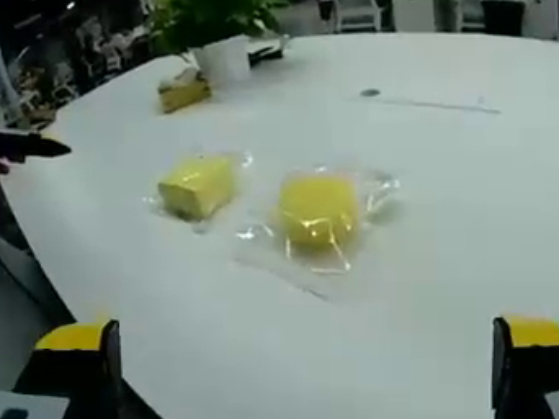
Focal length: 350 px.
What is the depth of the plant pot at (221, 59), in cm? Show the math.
Physical size: about 12.5 cm
Opposite edges: (201, 70), (247, 56)
Size in pixels = sqrt((247 - 201)^2 + (70 - 56)^2) = 48 px
Distance = focal length * physical size / size in pixels = 350 * 12.5 / 48 = 91.1 cm
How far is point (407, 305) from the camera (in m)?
0.249
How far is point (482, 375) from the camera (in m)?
0.181
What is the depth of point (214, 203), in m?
0.412
